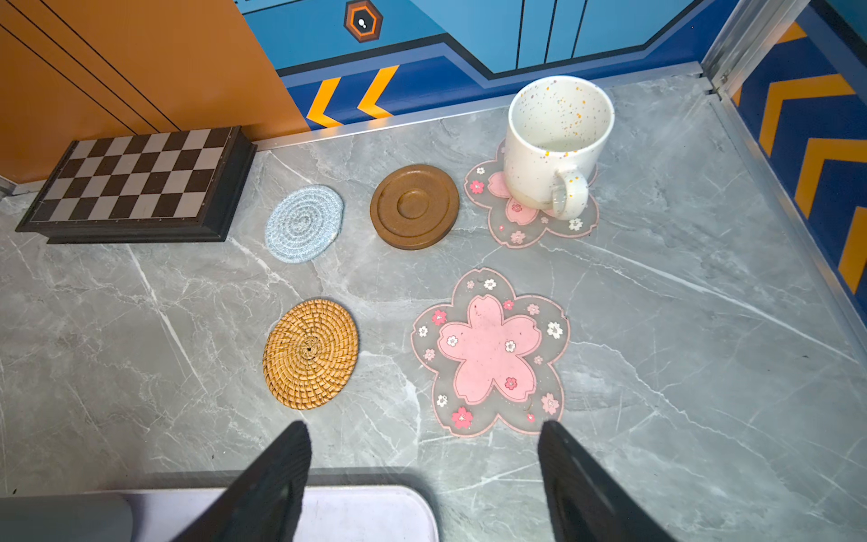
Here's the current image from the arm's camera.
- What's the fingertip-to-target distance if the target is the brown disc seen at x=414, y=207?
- Around 301 millimeters
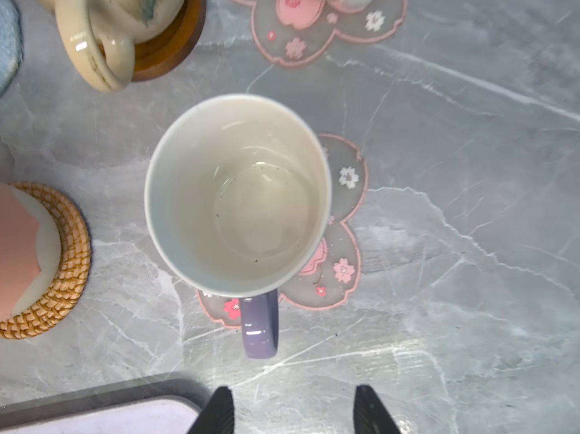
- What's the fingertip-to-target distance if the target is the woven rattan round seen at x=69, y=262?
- Around 215 millimeters
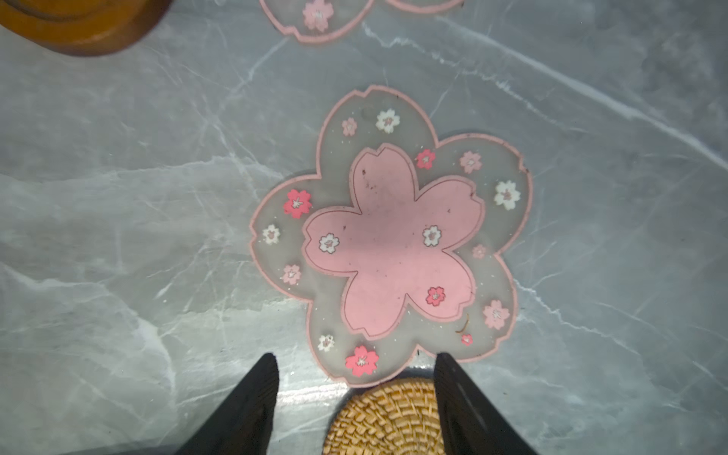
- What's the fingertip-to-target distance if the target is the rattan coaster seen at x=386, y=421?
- Around 80 millimeters
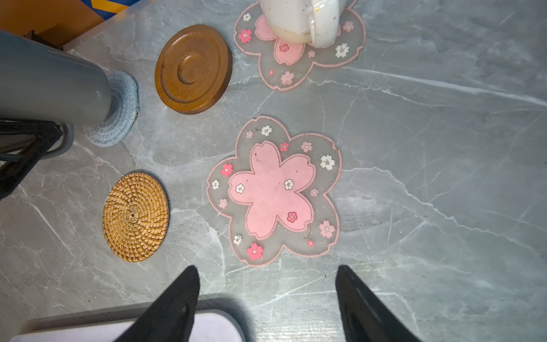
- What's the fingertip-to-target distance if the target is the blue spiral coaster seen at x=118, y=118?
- Around 304 millimeters
